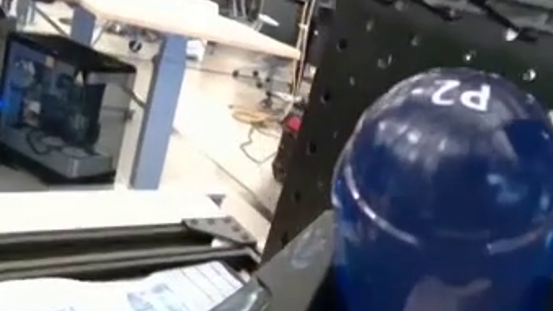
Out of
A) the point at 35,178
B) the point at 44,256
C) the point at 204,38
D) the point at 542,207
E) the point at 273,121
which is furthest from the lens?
the point at 273,121

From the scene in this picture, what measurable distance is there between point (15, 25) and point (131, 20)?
96.4cm

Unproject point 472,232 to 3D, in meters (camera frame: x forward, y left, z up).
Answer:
(0.062, -0.024, -0.009)

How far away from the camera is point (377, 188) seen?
6.7cm

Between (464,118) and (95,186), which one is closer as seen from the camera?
(464,118)

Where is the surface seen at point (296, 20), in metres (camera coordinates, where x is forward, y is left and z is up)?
(4.123, -0.165, 1.049)

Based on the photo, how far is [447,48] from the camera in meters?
0.200

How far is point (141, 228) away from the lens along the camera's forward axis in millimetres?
552

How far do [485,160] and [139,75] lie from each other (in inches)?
89.25

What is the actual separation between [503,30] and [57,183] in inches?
89.65

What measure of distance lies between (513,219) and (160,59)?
2.054m

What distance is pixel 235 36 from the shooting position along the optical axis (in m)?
2.030

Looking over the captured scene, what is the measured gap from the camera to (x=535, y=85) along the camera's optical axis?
0.175 meters

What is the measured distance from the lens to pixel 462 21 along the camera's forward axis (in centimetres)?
19.6

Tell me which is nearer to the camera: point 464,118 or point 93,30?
point 464,118

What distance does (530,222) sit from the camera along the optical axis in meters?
0.063

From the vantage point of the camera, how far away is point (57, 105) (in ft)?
7.391

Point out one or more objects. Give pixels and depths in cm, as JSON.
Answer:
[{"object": "blue screwdriver", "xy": [452, 225], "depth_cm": 6.3}]
